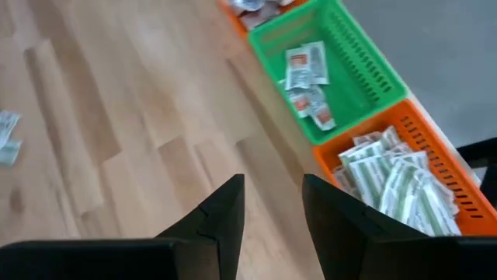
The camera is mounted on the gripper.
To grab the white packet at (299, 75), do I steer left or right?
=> right
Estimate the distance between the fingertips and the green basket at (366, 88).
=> about 242 millimeters
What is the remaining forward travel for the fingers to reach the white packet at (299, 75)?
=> about 232 millimeters
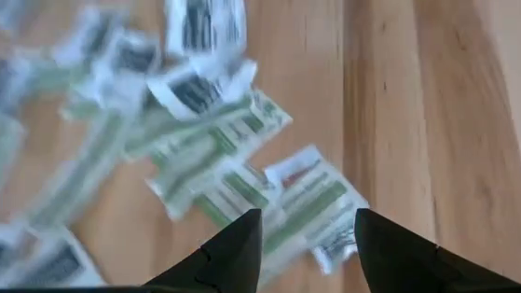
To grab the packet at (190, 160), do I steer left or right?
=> left
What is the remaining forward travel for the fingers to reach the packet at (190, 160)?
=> about 66 millimeters
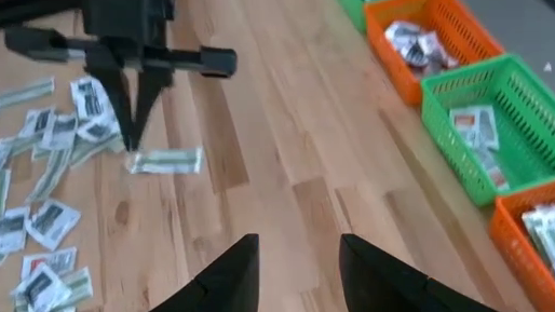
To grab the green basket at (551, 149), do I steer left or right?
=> right
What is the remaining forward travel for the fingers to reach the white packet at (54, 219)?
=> about 272 millimeters
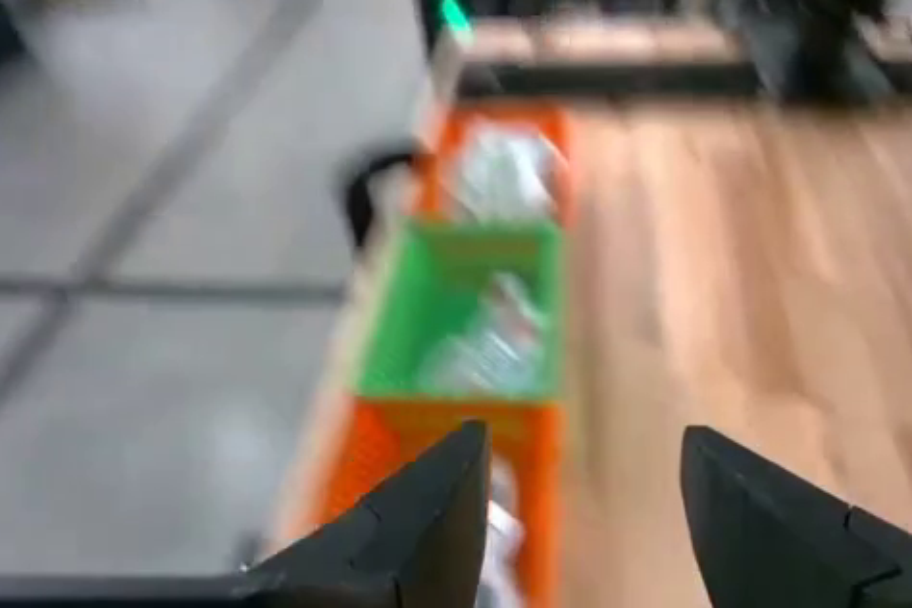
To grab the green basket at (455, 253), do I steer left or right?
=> left
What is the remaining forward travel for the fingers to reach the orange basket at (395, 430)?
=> about 220 millimeters
